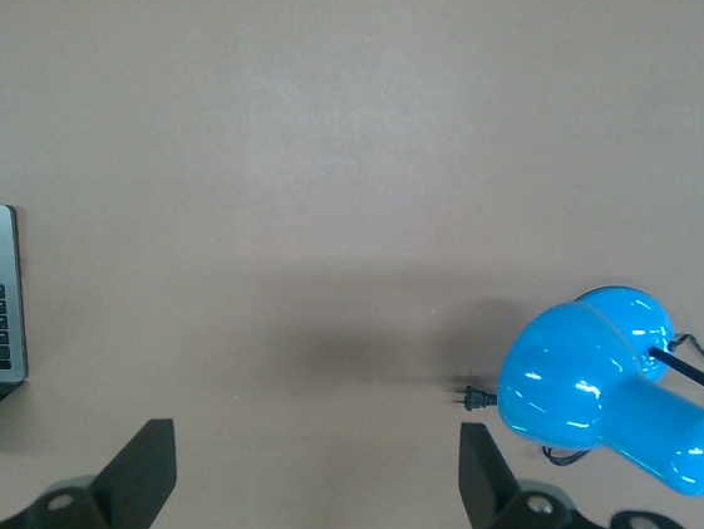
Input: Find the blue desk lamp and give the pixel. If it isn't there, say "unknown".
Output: [613, 388]
